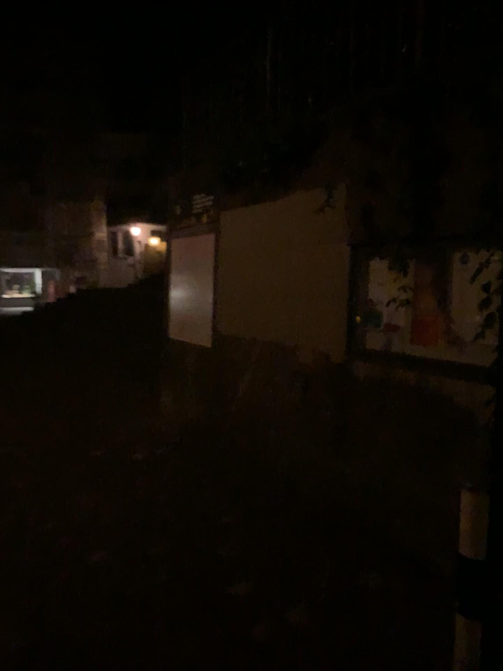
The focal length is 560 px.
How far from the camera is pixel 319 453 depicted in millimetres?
3365

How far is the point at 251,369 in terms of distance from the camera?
4062 mm

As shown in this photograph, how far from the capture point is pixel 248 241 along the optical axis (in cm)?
409

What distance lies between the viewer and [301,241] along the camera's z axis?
3.52 metres

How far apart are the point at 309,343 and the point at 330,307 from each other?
0.30 metres

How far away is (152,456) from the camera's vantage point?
173 inches

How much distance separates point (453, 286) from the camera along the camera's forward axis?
101 inches

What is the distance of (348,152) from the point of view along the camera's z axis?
2.91 m

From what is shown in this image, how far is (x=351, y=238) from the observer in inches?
122

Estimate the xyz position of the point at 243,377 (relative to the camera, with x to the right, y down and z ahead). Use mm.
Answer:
(-50, 364, 4168)

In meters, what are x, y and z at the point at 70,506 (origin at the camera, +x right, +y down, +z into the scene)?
(-1.12, 1.11, 3.53)

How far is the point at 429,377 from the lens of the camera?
264cm

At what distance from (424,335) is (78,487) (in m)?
2.51

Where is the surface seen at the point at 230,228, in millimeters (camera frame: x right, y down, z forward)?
(-153, -771, 4355)
